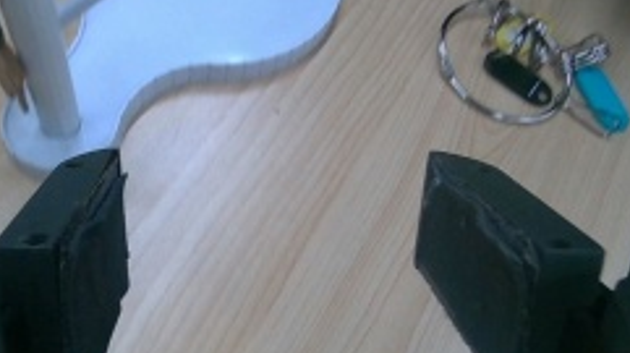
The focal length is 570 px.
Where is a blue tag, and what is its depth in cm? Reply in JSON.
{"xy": [594, 84], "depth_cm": 34.6}
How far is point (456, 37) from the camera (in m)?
0.360
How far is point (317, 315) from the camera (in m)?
0.269
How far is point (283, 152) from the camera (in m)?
0.306
